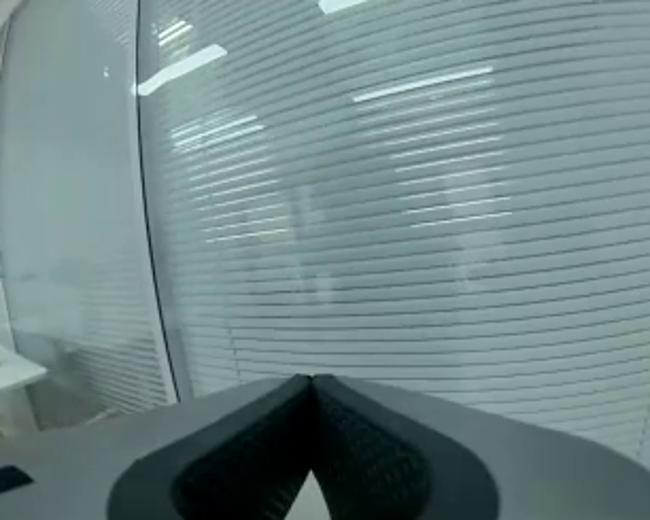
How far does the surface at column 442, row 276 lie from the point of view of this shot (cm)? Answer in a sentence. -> The surface at column 442, row 276 has a depth from the camera of 42.6 centimetres.
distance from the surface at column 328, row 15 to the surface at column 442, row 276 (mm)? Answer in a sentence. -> In the real scene, the surface at column 328, row 15 and the surface at column 442, row 276 are separated by 425 millimetres, point to point.
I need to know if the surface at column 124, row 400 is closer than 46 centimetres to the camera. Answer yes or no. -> no
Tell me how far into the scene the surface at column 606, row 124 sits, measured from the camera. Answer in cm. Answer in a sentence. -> The estimated depth of the surface at column 606, row 124 from the camera is 30.4 centimetres.
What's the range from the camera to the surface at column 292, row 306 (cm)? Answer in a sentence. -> Along the camera's viewing axis, the surface at column 292, row 306 is 52.6 centimetres out.
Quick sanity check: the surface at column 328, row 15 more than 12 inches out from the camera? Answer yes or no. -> yes
